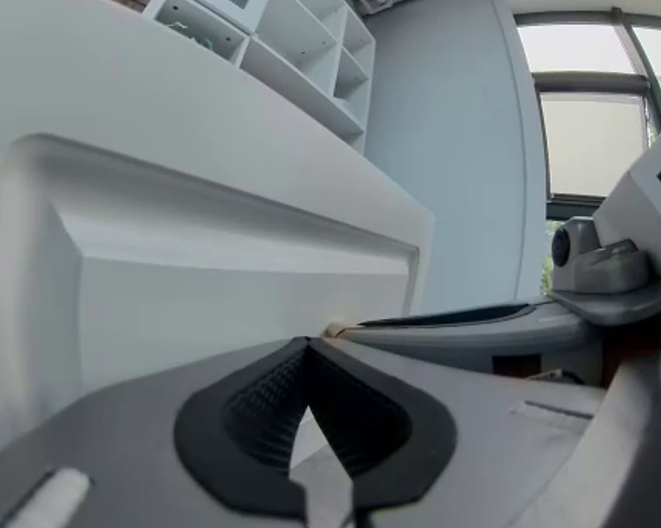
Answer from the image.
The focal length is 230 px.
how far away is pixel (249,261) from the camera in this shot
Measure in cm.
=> 10.4 cm
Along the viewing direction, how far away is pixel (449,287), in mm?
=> 1084 mm
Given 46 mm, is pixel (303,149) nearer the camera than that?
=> no
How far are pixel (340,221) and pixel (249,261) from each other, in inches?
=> 2.2 in
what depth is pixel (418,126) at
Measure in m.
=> 1.161 m
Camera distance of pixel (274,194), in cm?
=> 10.1 cm
